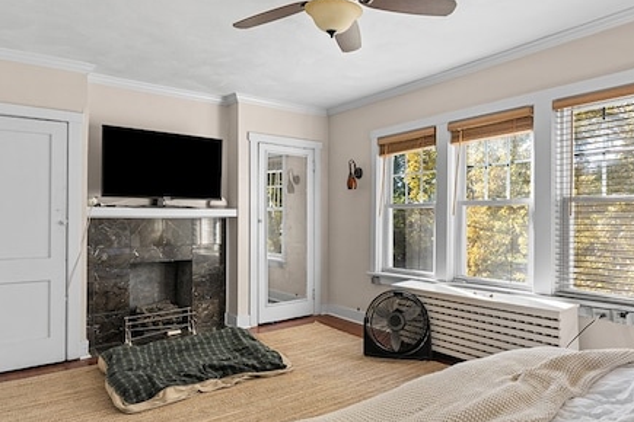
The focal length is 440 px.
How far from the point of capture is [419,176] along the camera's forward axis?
437 cm

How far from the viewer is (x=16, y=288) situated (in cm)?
359

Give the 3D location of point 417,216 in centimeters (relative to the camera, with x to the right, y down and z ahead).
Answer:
(101, 5, 440)

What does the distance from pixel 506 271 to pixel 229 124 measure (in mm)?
3188

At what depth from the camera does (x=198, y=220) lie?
4660 millimetres

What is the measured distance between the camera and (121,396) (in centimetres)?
288

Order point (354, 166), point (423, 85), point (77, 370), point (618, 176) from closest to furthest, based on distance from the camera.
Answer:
point (618, 176) < point (77, 370) < point (423, 85) < point (354, 166)

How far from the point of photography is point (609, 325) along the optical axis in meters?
2.83

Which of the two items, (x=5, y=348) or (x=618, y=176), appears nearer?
(x=618, y=176)

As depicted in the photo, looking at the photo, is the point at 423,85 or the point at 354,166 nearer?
the point at 423,85

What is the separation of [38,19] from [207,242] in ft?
7.98

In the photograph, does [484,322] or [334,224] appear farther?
[334,224]

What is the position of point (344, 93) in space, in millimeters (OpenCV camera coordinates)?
(301, -1242, 4682)

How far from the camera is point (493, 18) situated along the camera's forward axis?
2.81m

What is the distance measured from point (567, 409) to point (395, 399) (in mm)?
532

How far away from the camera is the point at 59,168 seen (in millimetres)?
3753

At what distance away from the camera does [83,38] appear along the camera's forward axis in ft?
10.7

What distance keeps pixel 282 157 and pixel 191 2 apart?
254 cm

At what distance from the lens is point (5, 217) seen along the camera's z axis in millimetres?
3541

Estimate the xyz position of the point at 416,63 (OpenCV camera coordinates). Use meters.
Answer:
(0.84, -1.25, 3.70)

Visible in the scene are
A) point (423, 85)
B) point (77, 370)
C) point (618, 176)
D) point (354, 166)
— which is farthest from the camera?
point (354, 166)

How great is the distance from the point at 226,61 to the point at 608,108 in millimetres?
2891

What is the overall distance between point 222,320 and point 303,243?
1242 millimetres
